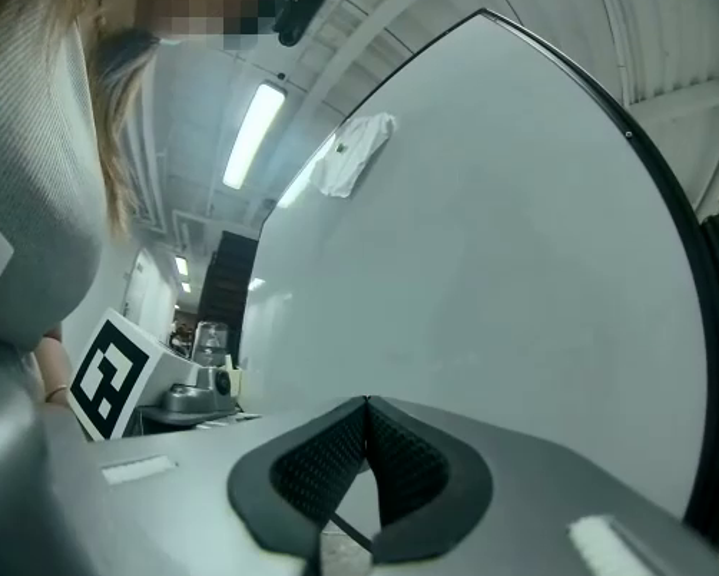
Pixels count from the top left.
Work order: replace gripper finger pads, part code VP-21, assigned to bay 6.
Depth of the spot at pixel <486, 234> from the viewer? Reply in plain English. Answer: Roughly 16.3 cm.
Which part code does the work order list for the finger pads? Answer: The part code listed is VP-21.
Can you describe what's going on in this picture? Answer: A gripper with dark, textured fingers is in front of a large pale panel, with a person at the left, a box bearing a black-and-white marker and a blender behind, under ceiling lights.
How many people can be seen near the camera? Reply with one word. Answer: One
Would you say the white scrap at <353, 155> lies more than 71 cm from where the camera is? Write 1 for yes and 0 for no. Answer: 0
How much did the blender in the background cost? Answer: Can't tell from the photo.
